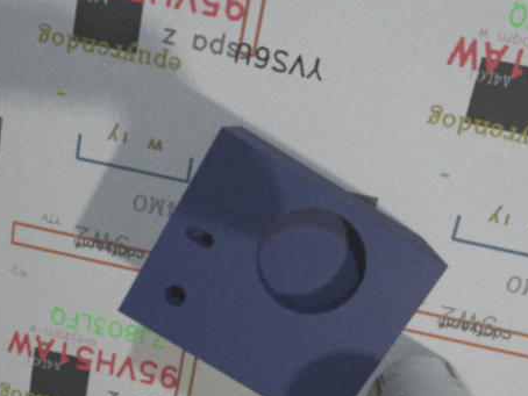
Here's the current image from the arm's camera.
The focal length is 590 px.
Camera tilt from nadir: 9 deg
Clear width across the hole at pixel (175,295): 1 cm
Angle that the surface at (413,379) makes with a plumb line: 0 deg
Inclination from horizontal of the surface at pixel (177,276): 0 deg
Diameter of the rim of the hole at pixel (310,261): 4 cm
